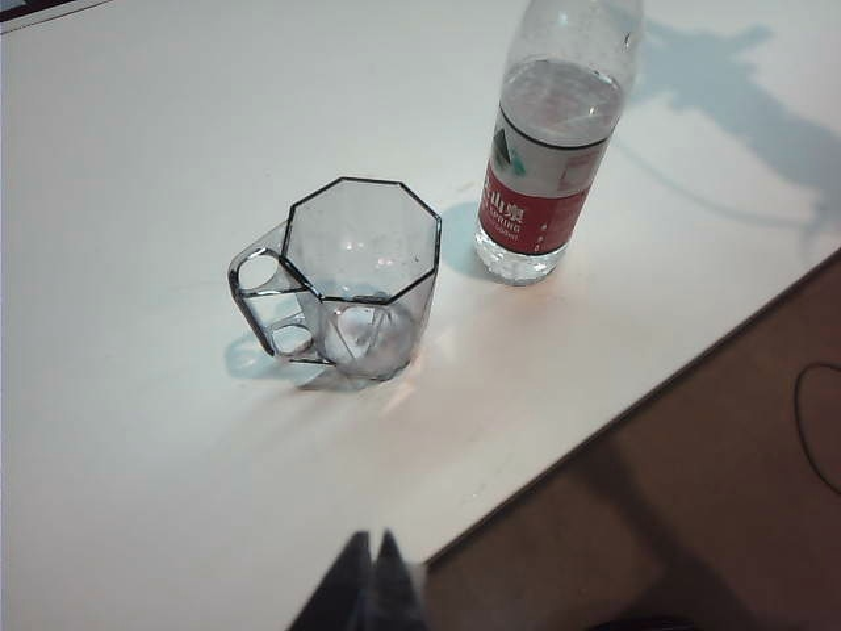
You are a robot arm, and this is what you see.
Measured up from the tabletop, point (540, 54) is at 16 cm.
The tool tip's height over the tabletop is 24 cm.
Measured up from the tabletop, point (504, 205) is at 7 cm.
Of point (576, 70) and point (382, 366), point (576, 70) is higher.
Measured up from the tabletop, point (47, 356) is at 0 cm.
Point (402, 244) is 7 cm above the tabletop.
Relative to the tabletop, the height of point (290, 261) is 10 cm.
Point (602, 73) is 16 cm above the tabletop.
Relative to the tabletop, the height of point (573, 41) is 17 cm.
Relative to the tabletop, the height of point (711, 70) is 0 cm.
